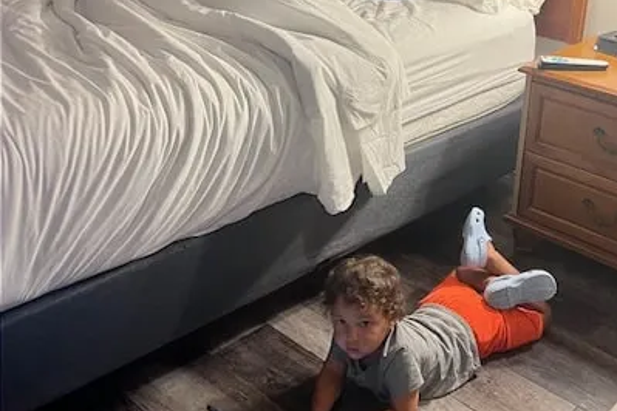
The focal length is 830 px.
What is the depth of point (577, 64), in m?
2.182
